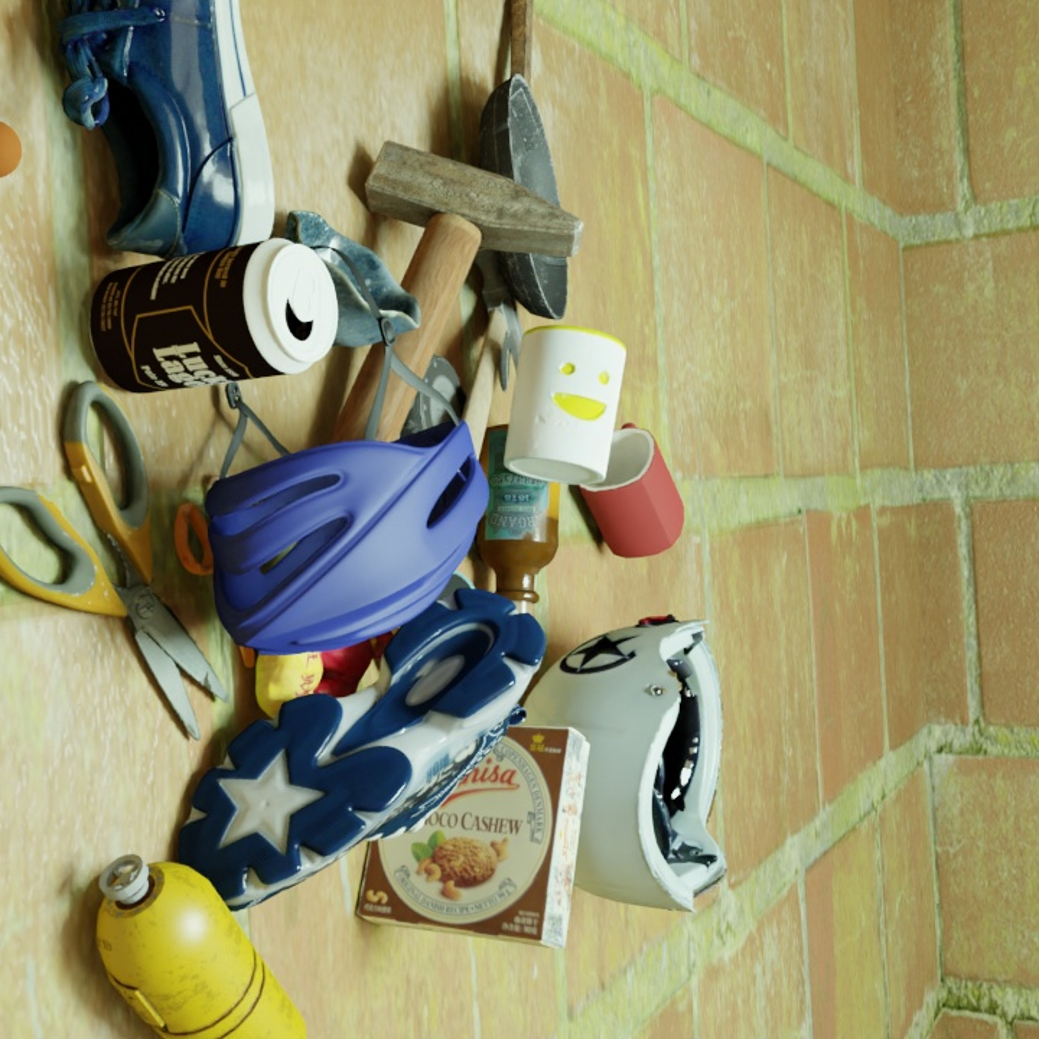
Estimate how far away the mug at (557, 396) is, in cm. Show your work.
Edge pixels: (576, 327), (552, 482)
True size across the view ≈ 12.2 cm
Size in the image = √((576 - 552)² + (482 - 327)²) = 157 px
Focal length ≈ 1320 px
Depth = focal length × true size / size in the image = 1320 × 12.2 / 157 = 102.6 cm
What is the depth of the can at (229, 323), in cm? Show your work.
Edge pixels: (90, 333), (337, 299)
True size across the view ≈ 13.6 cm
Size in the image = √((337 - 90)² + (333 - 299)²) = 249 px
Depth = focal length × true size / size in the image = 1320 × 13.6 / 249 = 72.1 cm
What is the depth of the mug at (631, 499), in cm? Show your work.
Edge pixels: (615, 430), (672, 545)
True size across the view ≈ 12.5 cm
Size in the image = √((672 - 615)² + (545 - 430)²) = 128 px
Depth = focal length × true size / size in the image = 1320 × 12.5 / 128 = 128.9 cm
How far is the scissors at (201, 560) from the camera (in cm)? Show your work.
Edge pixels: (202, 475), (246, 668)
True size across the view ≈ 12.4 cm
Size in the image = √((246 - 202)² + (668 - 475)²) = 198 px
Depth = focal length × true size / size in the image = 1320 × 12.4 / 198 = 82.7 cm
